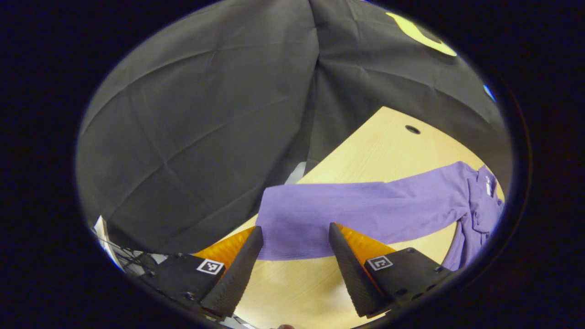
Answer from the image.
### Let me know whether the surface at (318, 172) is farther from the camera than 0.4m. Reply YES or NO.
NO

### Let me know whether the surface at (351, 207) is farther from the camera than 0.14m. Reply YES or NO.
YES

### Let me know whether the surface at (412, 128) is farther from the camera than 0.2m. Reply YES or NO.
YES

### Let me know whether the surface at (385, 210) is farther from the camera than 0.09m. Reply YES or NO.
YES

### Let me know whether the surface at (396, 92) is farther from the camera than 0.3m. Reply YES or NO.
YES

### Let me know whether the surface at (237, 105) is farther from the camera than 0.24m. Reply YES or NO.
YES

